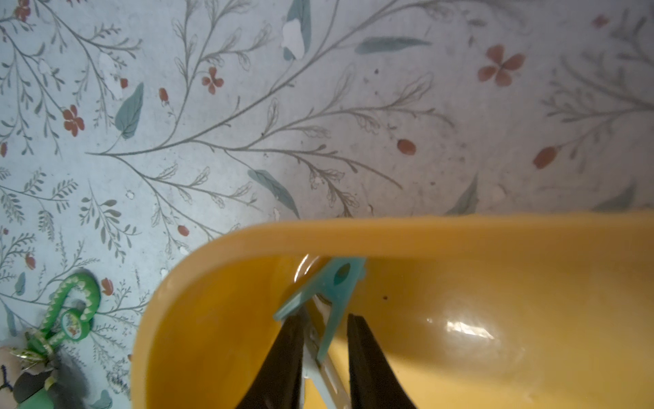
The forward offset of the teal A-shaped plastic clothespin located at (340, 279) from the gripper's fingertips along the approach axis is 1.1 cm.
